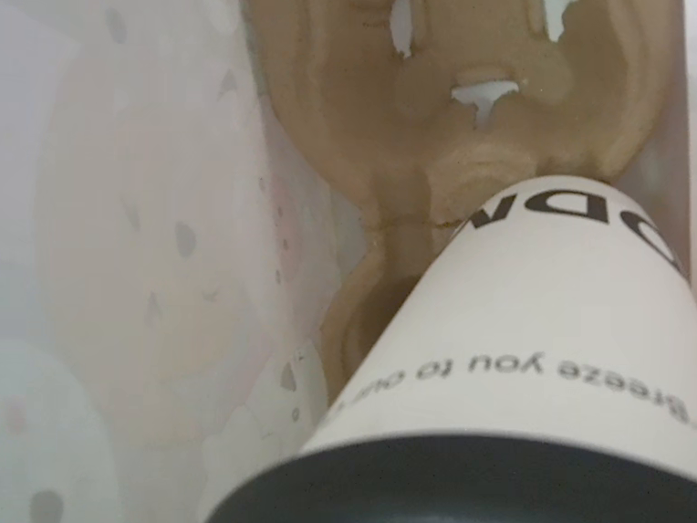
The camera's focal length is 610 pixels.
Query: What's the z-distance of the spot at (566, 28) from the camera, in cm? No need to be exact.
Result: 16 cm
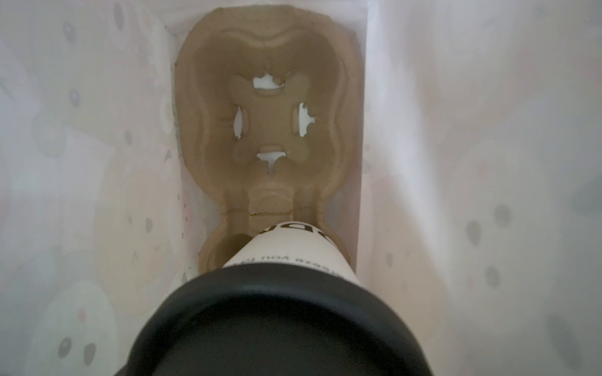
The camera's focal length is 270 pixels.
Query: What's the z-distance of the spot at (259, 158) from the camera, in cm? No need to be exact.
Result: 20 cm
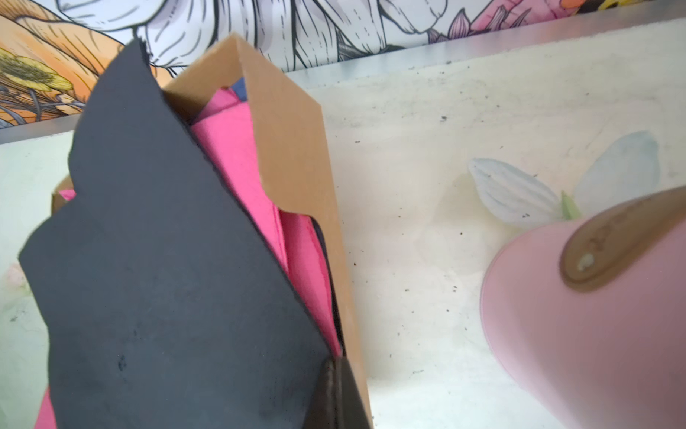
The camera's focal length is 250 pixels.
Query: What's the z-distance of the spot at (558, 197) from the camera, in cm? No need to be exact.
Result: 17 cm
